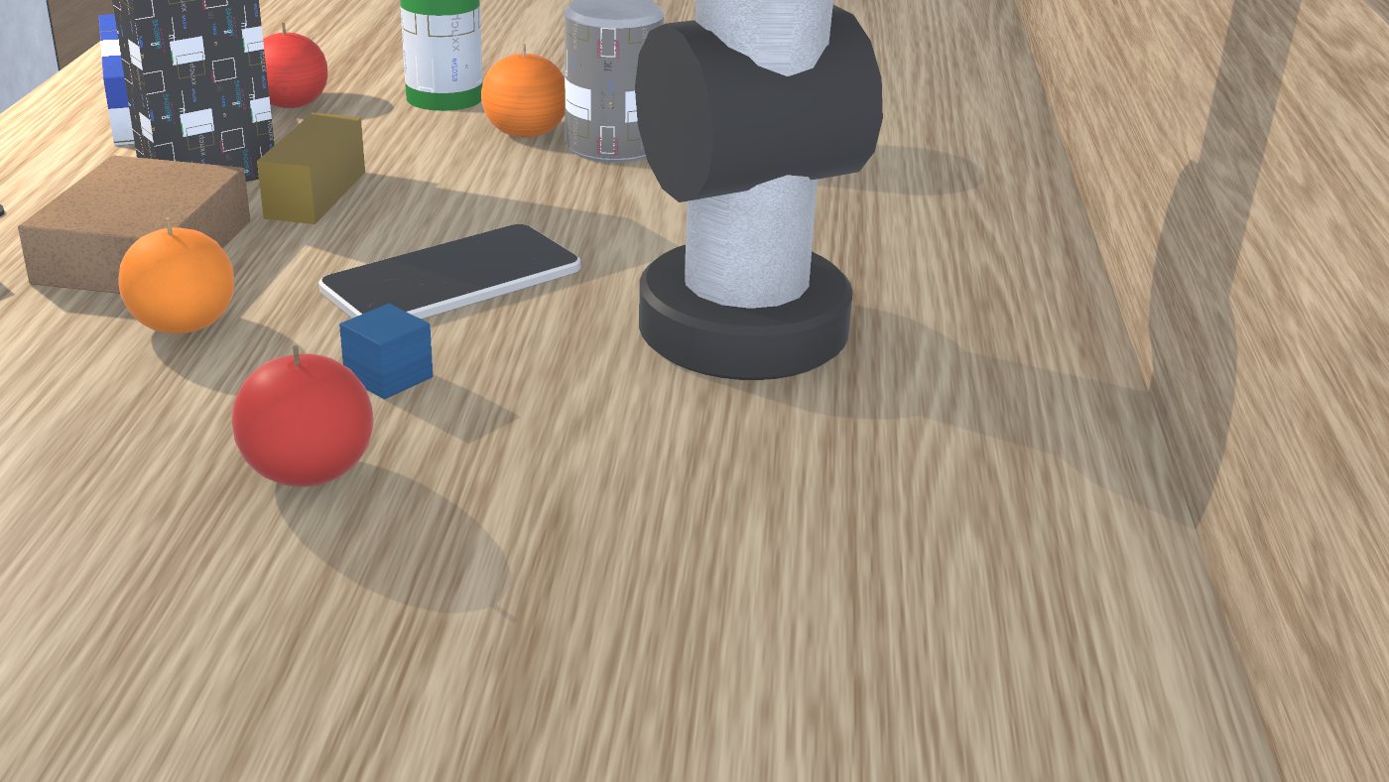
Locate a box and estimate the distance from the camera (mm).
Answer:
(127,213), 961 mm

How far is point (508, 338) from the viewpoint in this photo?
0.921 m

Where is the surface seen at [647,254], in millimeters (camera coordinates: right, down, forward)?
(-31, -91, 1029)

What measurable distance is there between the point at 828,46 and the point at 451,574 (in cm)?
34.9

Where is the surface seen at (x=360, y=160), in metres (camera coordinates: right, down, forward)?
(-0.243, -0.168, 1.123)

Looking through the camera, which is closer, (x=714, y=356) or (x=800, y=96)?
(x=800, y=96)

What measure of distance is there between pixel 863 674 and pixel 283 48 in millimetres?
776

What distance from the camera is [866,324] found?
0.954 metres

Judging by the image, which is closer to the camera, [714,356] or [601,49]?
[714,356]

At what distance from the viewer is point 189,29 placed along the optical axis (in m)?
1.037

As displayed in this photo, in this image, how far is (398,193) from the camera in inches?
43.47

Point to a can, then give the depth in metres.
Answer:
(605,76), 1.130 metres

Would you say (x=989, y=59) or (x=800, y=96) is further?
(x=989, y=59)

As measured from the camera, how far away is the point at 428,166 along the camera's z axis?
1.149m

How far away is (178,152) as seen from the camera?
1.069 m

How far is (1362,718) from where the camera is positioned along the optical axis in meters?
0.543

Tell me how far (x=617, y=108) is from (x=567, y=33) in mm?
66

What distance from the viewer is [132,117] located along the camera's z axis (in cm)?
107.4

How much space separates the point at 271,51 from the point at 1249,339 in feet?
2.654
